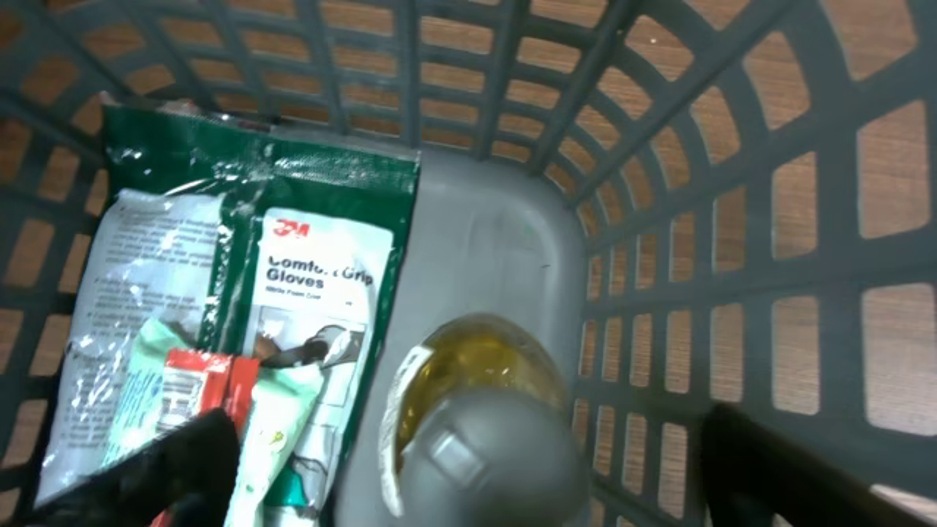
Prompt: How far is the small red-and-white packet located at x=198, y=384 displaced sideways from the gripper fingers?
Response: That's 10.3 cm to the left.

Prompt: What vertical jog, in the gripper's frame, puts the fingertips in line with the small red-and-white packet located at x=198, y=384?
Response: Move the gripper 4.9 cm down.

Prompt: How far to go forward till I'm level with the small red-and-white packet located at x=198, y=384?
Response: Still 7.1 cm.

